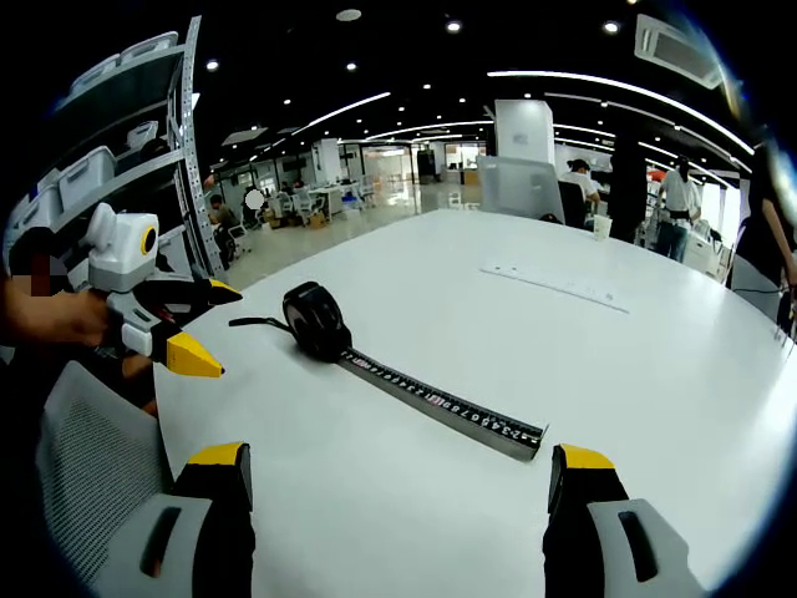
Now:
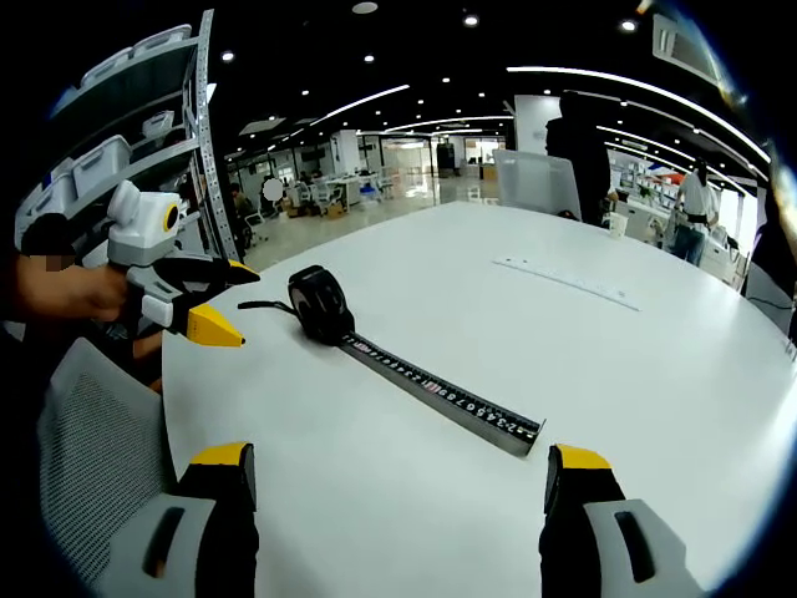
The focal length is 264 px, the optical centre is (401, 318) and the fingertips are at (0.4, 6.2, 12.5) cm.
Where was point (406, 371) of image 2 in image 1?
[408, 386]
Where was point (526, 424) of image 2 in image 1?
[529, 430]
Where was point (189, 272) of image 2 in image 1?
[171, 294]
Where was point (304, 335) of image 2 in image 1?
[300, 352]
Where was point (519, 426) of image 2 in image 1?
[523, 433]
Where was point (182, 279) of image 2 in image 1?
[164, 302]
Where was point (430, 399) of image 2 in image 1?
[433, 411]
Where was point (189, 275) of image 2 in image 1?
[171, 298]
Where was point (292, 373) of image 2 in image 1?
[287, 390]
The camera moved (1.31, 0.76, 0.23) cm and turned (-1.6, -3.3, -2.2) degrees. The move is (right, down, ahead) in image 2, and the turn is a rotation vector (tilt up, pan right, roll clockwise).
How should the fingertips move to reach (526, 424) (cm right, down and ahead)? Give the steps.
Same point in image 1: (529, 430)
Lens distortion: too large to triangulate
Depth ≈ 17.8 cm
Right of the camera ≈ 9.7 cm
Down from the camera ≈ 8.3 cm
From the fingertips = (right, down, depth) - fingertips = (9.7, 8.3, 17.8) - (0.4, 6.2, 12.5) = (9.3, 2.1, 5.3) cm
Between the fingers? no
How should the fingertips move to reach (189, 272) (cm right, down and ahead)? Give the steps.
Same point in image 1: (171, 294)
Lens distortion: too large to triangulate
Depth ≈ 20.8 cm
Right of the camera ≈ -22.2 cm
Down from the camera ≈ -4.8 cm
From the fingertips = (right, down, depth) - fingertips = (-22.2, -4.8, 20.8) - (0.4, 6.2, 12.5) = (-22.6, -11.0, 8.3) cm
Between the fingers? no
